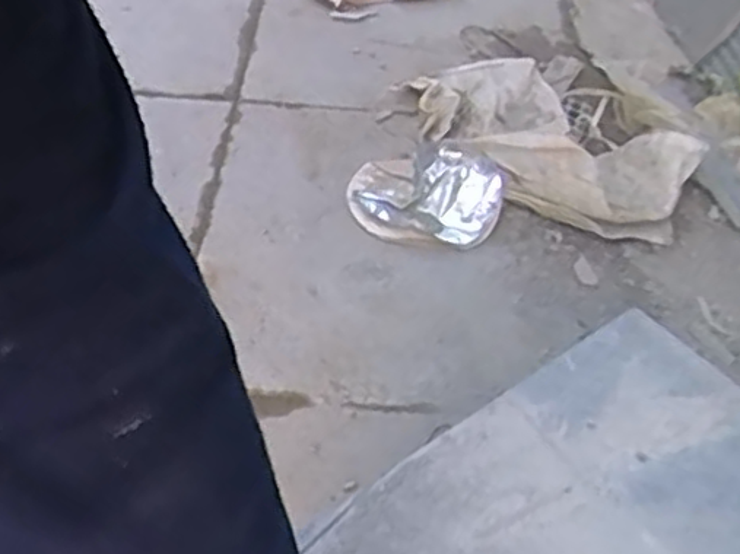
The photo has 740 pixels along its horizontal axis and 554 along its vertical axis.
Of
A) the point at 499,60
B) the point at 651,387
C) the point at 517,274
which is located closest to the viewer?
the point at 651,387

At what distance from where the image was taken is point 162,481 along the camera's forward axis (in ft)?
0.609

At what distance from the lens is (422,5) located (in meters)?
1.568

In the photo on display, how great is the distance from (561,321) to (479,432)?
511mm

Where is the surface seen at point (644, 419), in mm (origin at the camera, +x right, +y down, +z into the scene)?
(186, 97, 589)

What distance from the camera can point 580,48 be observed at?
1.436m

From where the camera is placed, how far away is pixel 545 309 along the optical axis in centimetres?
108.1

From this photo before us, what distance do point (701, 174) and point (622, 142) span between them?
0.117 m

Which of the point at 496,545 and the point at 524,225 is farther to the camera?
the point at 524,225

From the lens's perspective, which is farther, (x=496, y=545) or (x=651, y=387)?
(x=651, y=387)

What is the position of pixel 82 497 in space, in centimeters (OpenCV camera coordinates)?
(-6.4, 4.9, 18.5)

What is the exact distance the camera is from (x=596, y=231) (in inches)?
45.49

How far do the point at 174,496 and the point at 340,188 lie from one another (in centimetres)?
105.3

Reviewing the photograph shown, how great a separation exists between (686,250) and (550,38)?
0.513m

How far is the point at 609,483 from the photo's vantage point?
0.558 metres

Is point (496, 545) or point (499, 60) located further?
point (499, 60)

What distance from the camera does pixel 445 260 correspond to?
113.6 cm

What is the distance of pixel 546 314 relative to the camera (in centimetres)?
107.5

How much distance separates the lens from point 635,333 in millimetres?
644

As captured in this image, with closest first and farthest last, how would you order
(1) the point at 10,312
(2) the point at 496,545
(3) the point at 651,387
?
(1) the point at 10,312, (2) the point at 496,545, (3) the point at 651,387

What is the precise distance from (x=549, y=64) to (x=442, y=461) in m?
0.959

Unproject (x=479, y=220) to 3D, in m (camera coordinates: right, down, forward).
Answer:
(0.149, -0.077, 1.168)

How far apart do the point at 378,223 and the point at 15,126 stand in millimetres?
1022
